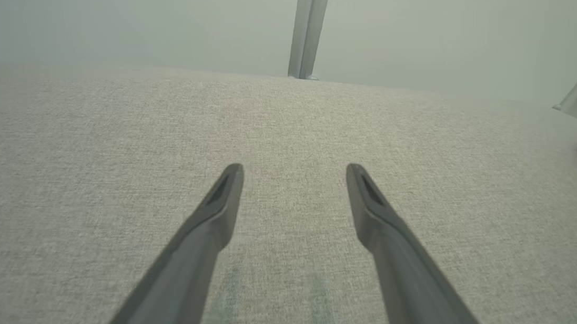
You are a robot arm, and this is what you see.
- Determine whether the spot at pixel (530, 260) or the spot at pixel (563, 179) is closer to the camera.
= spot at pixel (530, 260)
- Determine whether the spot at pixel (471, 155) or the spot at pixel (390, 11) is closer to the camera.
= spot at pixel (471, 155)
- Determine whether the spot at pixel (430, 97) or the spot at pixel (392, 53) is closer to the camera.
= spot at pixel (430, 97)
- Check whether the distance from the camera to the spot at pixel (327, 148) is below 4 in.
= Nope.
- The spot at pixel (392, 53) to the spot at pixel (471, 155), how far, in inches?
= 20.6
- Work out how far the spot at pixel (530, 260) is from the spot at pixel (390, 11). Report lengths in inches.
= 24.9
